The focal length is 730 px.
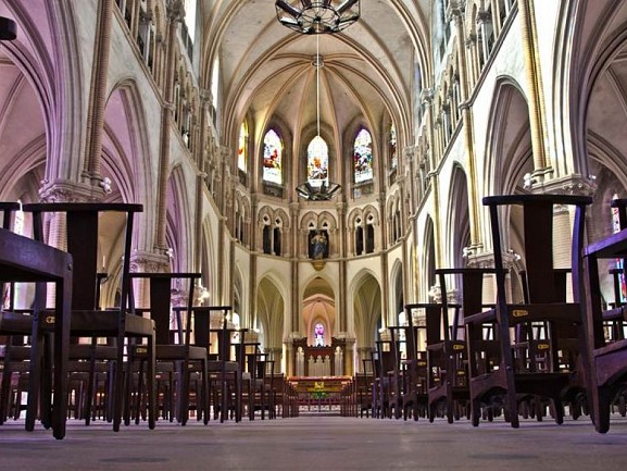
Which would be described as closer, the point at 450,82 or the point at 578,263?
the point at 578,263

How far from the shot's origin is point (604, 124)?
17.8 m

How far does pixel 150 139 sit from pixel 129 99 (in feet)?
4.21

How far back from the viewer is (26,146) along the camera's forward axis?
58.7 ft

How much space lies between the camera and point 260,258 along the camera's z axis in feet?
101

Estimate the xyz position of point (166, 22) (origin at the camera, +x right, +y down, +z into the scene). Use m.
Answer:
(-3.50, -5.08, 17.39)

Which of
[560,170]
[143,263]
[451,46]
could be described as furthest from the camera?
[451,46]

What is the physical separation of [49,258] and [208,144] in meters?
21.3

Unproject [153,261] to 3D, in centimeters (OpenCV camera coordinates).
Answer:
(-333, 54, 1521)

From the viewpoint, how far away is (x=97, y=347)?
5407 millimetres

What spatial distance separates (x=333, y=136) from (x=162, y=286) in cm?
2733

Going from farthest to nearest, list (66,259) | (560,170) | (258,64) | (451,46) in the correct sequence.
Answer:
(258,64)
(451,46)
(560,170)
(66,259)

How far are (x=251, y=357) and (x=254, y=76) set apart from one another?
66.5 feet

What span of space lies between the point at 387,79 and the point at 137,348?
77.3 ft

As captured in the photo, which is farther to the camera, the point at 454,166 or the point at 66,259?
the point at 454,166

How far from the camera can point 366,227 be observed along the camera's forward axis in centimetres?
3161

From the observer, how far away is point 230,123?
92.3 feet

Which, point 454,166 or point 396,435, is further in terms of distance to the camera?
point 454,166

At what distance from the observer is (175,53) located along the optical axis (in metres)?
17.8

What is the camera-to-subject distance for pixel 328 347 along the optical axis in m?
30.5

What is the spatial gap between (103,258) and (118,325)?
22257 mm

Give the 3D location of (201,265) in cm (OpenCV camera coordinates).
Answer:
(-349, 95, 2275)

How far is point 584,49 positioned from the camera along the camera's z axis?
11002mm
